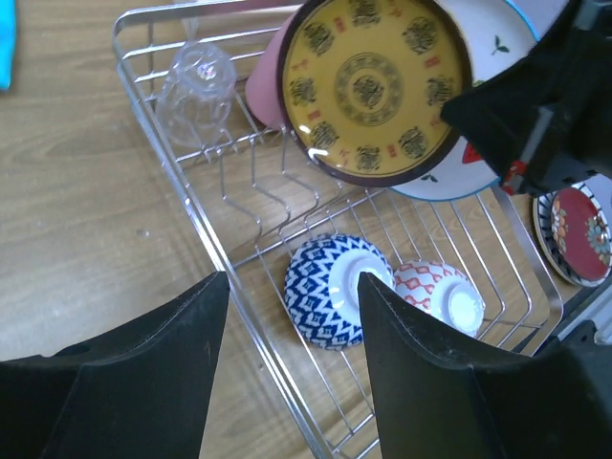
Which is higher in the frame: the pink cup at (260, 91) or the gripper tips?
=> The pink cup at (260, 91) is higher in the frame.
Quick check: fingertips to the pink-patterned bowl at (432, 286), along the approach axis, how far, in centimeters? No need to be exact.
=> 12 centimeters along the approach axis.
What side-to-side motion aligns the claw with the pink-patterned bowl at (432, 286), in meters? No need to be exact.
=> 0.13 meters right.
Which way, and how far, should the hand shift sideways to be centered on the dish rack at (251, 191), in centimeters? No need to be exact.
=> Roughly 5 centimeters left for the dish rack at (251, 191).
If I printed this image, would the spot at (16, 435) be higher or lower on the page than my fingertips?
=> In the image, the spot at (16, 435) appears lower than the fingertips.
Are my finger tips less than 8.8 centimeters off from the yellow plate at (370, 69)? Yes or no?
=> no
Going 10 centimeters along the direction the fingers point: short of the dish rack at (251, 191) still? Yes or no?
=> yes
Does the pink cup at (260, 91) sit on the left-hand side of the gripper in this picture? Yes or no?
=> yes
